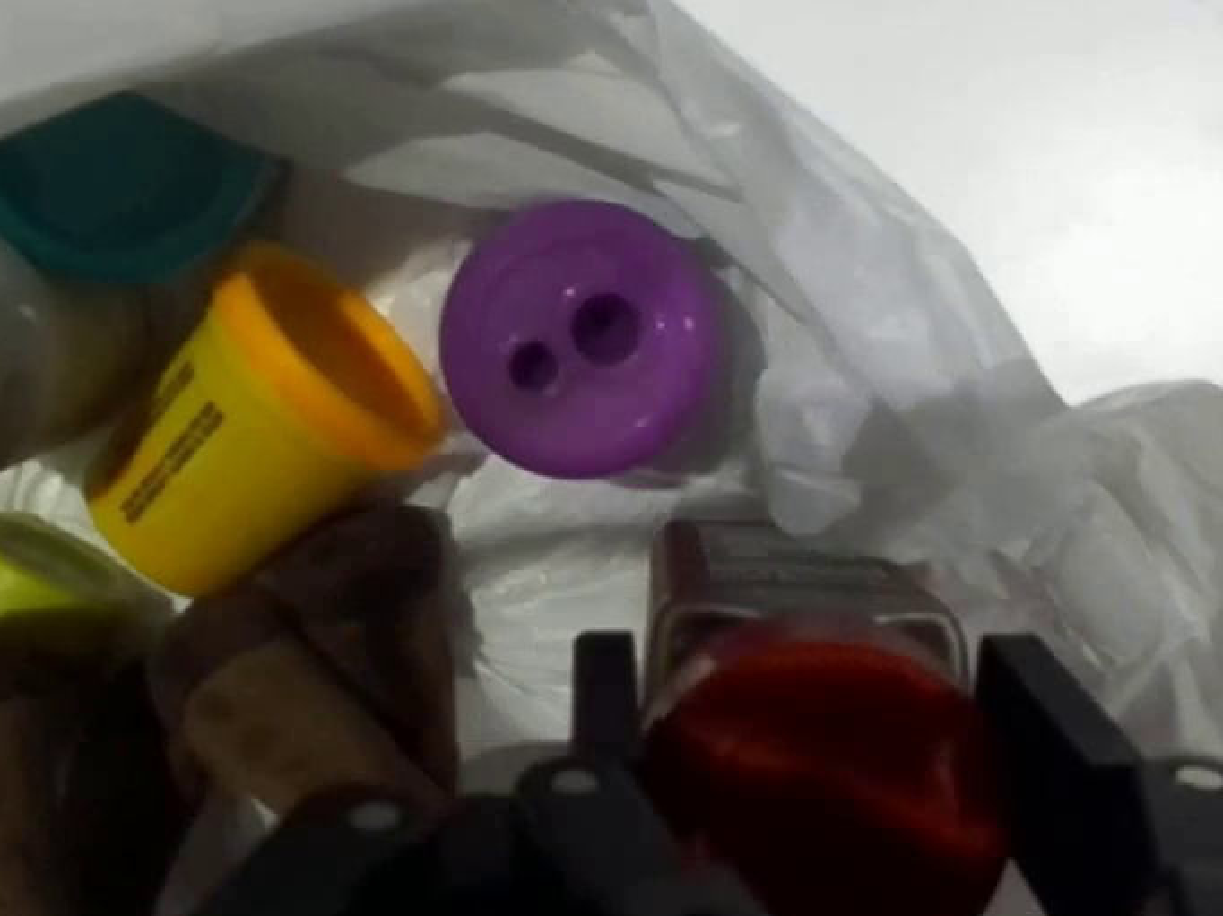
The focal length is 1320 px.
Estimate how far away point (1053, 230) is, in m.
0.259
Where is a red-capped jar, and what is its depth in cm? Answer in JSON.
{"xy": [829, 812], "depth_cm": 15.1}
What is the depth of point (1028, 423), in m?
0.197
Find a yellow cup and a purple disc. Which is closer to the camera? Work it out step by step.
Yellow cup: at (198, 481), depth ≈ 23.3 cm
Purple disc: at (578, 284), depth ≈ 20.7 cm
Comparison: 20.7 < 23.3
Answer: purple disc
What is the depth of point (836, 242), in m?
0.186
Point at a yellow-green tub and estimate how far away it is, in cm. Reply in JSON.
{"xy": [18, 572], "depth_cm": 24.7}
